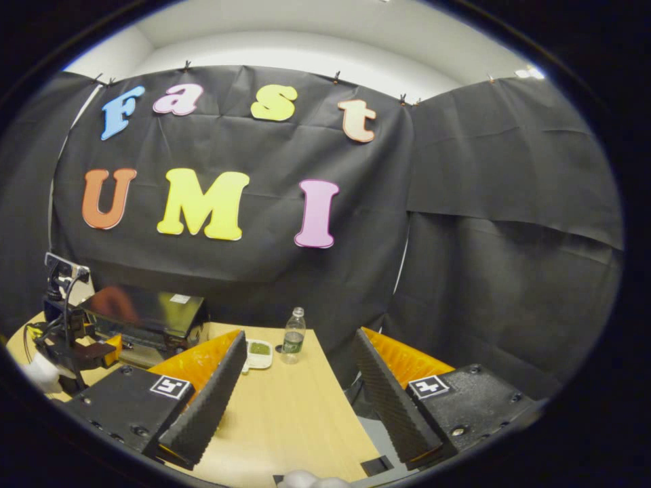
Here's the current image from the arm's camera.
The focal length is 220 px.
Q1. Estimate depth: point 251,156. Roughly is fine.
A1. 72 centimeters

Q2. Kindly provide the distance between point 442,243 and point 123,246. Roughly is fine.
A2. 120 centimeters

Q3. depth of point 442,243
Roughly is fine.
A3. 72 centimeters

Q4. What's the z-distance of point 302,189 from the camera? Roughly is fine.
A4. 77 centimeters

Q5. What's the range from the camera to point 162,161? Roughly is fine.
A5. 61 centimeters

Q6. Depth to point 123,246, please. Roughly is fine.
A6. 56 centimeters

